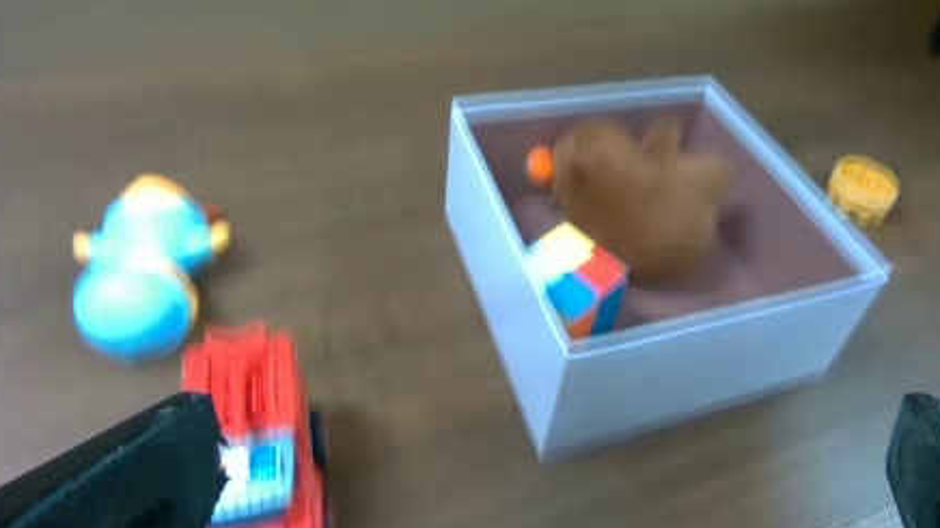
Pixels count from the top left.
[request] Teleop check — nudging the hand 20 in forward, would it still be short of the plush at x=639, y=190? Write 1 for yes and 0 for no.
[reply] 0
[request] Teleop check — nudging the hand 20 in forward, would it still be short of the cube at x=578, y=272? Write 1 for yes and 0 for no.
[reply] 0
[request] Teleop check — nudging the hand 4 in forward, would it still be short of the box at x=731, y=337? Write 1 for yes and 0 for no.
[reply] 1
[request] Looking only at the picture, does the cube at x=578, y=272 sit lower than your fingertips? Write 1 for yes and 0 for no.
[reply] 0
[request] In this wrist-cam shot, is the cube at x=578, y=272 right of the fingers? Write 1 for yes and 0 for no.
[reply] 1
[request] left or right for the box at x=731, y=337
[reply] Right
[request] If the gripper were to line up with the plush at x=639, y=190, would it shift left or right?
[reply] Right
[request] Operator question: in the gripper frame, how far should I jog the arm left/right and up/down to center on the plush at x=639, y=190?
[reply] Right by 1.9 in, down by 4.8 in
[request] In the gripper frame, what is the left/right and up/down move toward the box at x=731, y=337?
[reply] Right by 3.3 in, down by 5.6 in
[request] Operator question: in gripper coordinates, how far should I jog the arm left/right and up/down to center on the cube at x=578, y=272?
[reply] Right by 0.5 in, down by 5.7 in
